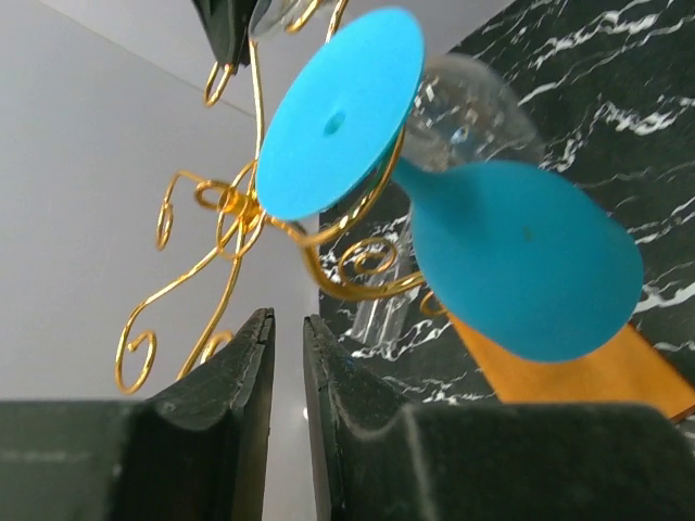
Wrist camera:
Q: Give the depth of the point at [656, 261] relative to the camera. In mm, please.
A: 397 millimeters
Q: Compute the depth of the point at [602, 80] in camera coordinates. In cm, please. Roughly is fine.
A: 48 centimeters
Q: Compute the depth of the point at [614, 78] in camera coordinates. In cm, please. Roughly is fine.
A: 47 centimeters
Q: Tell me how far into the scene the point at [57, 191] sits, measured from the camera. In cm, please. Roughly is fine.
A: 50 centimeters
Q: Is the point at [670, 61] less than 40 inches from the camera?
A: yes
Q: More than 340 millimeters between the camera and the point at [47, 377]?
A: yes
